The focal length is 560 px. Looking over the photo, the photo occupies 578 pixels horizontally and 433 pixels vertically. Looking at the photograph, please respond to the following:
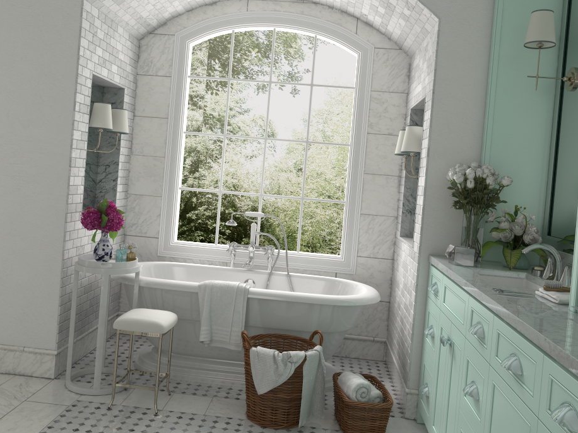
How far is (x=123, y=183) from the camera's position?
16.6 feet

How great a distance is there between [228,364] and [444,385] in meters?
1.76

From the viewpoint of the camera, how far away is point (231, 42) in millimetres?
5062

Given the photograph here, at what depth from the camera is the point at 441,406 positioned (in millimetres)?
3210

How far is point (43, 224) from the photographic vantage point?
4004mm

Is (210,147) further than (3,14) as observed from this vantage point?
Yes

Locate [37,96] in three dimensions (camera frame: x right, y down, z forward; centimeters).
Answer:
(-181, -86, 395)

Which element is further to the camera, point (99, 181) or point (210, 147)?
point (210, 147)

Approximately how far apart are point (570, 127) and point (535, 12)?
2.42 feet

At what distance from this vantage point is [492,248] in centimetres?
376

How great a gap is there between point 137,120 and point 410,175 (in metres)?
2.53

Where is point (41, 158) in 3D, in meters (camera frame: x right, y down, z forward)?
(-1.78, -0.42, 3.97)

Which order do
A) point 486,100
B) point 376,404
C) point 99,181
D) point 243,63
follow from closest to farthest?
point 376,404
point 486,100
point 99,181
point 243,63

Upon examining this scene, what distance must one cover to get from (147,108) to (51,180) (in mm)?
1421

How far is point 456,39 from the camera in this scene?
3.74m

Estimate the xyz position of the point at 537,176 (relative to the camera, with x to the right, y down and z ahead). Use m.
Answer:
(1.65, -0.27, 3.71)

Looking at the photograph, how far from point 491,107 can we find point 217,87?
7.17m

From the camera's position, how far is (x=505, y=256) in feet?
11.0

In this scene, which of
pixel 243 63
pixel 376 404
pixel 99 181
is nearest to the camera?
pixel 376 404

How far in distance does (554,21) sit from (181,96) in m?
3.11

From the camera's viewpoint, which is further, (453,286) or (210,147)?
(210,147)

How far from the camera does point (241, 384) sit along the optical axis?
4235 millimetres

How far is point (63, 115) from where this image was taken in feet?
12.9
